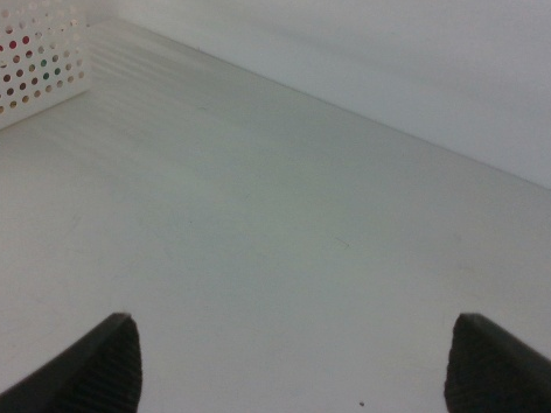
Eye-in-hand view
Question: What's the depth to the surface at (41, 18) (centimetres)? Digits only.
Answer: 55.8

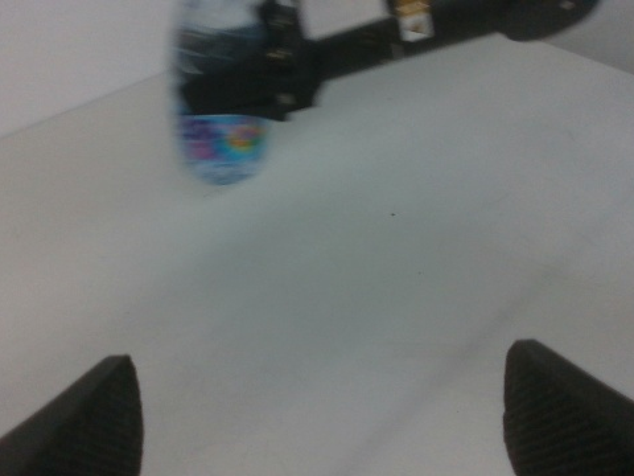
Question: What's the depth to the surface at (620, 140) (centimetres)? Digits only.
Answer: 58.1

